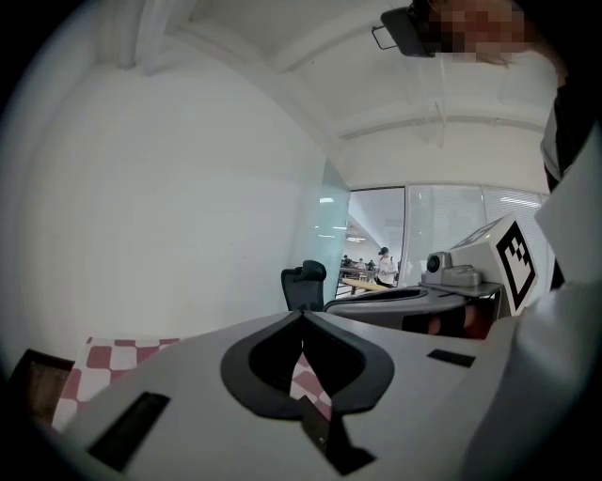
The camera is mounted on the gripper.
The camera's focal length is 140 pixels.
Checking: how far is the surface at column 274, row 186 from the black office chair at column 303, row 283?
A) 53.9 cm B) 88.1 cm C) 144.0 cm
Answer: B) 88.1 cm
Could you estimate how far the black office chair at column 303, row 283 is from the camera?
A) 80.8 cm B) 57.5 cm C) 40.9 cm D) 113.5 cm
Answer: D) 113.5 cm
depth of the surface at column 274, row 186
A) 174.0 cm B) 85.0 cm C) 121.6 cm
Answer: C) 121.6 cm
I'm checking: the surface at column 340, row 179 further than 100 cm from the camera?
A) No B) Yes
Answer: B) Yes
